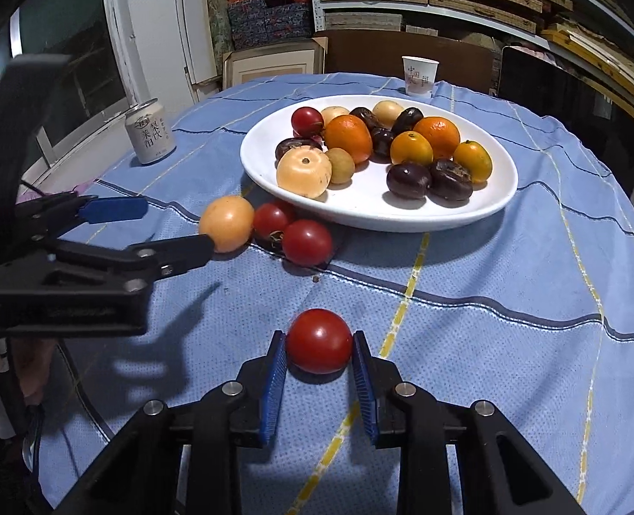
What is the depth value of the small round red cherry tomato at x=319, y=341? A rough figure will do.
108 mm
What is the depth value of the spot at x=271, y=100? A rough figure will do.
451 mm
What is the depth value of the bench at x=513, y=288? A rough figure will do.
140 mm
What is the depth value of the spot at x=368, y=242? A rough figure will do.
180 mm
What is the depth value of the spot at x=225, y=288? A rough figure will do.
163 mm
